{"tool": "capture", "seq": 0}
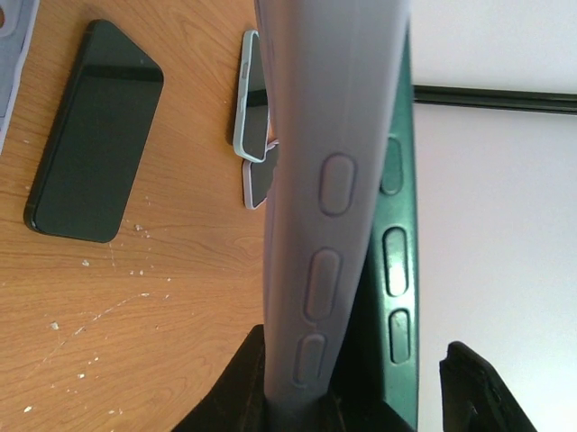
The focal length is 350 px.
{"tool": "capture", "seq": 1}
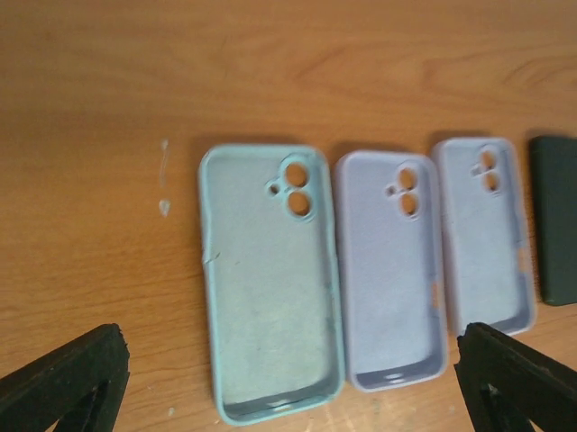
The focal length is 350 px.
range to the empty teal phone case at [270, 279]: 20.6 centimetres
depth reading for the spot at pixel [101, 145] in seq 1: 18.0 centimetres
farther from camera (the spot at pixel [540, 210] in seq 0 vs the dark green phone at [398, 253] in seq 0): the spot at pixel [540, 210] in seq 0
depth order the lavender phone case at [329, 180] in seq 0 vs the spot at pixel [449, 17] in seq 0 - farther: the spot at pixel [449, 17] in seq 0
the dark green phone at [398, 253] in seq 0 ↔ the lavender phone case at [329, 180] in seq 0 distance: 1.7 centimetres
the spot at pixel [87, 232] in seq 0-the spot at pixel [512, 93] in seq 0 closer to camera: the spot at pixel [87, 232] in seq 0
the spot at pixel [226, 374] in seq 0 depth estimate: 6.5 centimetres
